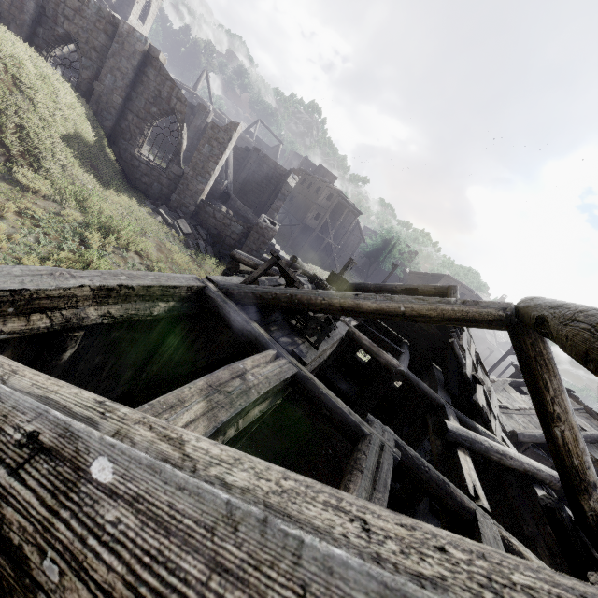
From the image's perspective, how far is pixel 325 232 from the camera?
1670 inches

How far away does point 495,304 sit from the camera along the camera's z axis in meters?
4.36

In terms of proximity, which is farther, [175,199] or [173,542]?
[175,199]

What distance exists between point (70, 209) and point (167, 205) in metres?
7.10

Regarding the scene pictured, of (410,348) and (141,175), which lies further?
(141,175)

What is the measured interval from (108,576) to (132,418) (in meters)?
0.42

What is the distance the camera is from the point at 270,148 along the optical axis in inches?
2008

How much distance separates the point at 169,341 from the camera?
642cm

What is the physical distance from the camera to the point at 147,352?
20.7 feet

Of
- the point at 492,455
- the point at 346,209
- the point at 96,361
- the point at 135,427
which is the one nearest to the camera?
the point at 135,427

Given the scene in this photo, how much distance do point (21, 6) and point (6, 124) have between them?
931 centimetres

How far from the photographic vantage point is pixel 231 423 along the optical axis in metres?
3.65

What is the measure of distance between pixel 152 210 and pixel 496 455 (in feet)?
57.1

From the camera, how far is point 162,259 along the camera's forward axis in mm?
12492

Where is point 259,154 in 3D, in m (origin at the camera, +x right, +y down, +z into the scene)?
(-4.50, -16.36, 33.88)

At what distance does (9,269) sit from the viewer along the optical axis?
10.7 feet

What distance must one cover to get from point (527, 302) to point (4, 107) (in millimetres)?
14711

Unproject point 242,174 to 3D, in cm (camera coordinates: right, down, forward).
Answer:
(-646, -1425, 3416)

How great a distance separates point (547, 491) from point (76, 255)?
48.9 ft

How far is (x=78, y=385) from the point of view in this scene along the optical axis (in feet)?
17.1

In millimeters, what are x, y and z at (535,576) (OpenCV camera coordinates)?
(383, 448, 483)

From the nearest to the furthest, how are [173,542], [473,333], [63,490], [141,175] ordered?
[173,542] < [63,490] < [141,175] < [473,333]

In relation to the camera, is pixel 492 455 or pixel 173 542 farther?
pixel 492 455
